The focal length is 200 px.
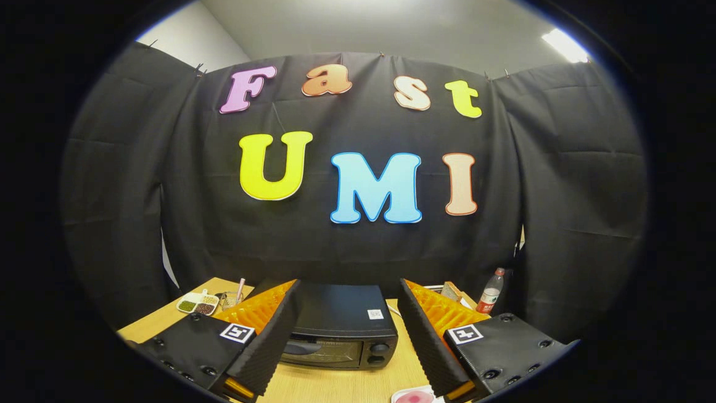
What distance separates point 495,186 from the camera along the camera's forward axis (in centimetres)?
74.1

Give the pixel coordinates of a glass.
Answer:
(230, 299)

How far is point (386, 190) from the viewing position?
0.727 meters

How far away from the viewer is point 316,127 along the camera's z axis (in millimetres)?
702

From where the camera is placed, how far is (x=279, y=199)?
68.7 cm

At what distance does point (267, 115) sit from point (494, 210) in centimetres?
108.9

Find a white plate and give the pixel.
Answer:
[415,402]

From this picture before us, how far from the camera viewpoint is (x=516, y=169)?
720 mm

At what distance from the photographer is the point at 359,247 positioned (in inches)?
28.54

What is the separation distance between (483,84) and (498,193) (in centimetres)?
71.0

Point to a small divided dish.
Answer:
(198, 302)

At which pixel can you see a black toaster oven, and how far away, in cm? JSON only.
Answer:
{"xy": [341, 326], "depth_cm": 31.6}

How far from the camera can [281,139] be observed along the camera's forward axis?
0.692m

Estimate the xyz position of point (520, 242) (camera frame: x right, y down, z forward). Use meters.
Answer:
(0.834, 0.246, 0.739)

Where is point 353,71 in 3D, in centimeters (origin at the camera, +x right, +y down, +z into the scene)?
(-2.1, -66.2, 69.7)

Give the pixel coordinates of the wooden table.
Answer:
[326,391]

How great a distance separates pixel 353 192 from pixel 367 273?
36.4cm

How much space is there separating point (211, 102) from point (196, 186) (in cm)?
48.1

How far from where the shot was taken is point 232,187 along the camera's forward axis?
0.669 meters

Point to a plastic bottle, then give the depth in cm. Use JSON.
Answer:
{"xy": [491, 292], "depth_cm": 50.5}
